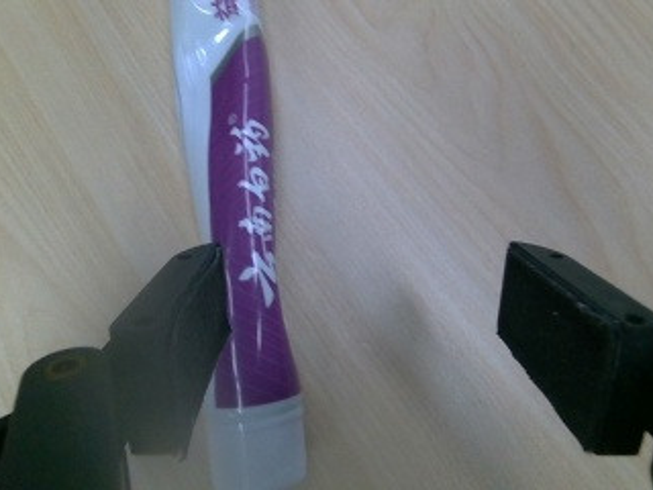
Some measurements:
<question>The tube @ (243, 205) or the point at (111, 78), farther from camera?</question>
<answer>the point at (111, 78)</answer>
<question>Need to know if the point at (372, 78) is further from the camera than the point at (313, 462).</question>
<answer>yep</answer>
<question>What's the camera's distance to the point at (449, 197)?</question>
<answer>0.159 m</answer>
